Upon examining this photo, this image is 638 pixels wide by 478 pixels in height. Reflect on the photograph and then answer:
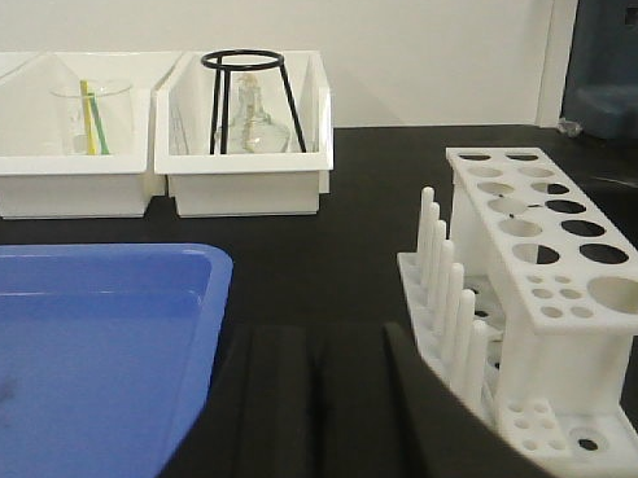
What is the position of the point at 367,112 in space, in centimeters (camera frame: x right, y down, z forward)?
(6.4, -16.7, 83.4)

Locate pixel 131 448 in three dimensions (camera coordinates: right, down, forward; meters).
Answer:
(-0.098, 0.110, 0.344)

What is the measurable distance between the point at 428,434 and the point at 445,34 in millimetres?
778

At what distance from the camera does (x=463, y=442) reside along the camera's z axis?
78 millimetres

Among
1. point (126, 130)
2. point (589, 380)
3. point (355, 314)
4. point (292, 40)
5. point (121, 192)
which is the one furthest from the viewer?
point (292, 40)

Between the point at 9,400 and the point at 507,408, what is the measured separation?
0.279 m

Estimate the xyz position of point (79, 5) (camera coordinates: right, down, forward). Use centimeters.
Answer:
(-28.7, -28.1, 75.8)

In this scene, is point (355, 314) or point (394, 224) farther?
point (394, 224)

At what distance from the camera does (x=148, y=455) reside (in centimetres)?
34.0

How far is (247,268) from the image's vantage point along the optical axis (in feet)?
1.678

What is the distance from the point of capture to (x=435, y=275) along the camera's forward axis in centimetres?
43.0

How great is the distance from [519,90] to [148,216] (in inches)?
20.09

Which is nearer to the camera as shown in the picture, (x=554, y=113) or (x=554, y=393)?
(x=554, y=393)

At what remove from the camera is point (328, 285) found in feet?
1.604

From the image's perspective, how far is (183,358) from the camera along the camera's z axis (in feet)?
1.348

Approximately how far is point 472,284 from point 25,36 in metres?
0.623

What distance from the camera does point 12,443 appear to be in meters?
0.348

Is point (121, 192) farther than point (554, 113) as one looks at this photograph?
No

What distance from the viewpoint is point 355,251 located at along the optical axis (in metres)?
0.535

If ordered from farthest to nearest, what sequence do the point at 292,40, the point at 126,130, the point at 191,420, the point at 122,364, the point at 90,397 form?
1. the point at 292,40
2. the point at 126,130
3. the point at 122,364
4. the point at 90,397
5. the point at 191,420

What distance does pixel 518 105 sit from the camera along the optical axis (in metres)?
0.839

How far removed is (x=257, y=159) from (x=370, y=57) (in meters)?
0.320

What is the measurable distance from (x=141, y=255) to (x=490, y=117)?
1.792ft
